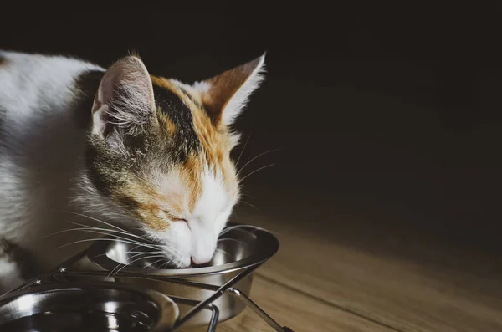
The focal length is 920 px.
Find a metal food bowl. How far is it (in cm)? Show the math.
Location: (211, 273)
Edges: (90, 260), (278, 248)
Span in the image = √((278 − 90)² + (260 − 248)²) = 188 px
True span ≈ 13.3 cm
Depth = focal length × true span / span in the image = 920 × 13.3 / 188 = 65.1 cm
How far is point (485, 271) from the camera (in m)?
0.790
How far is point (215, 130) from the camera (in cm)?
71.9
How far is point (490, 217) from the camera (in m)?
0.899
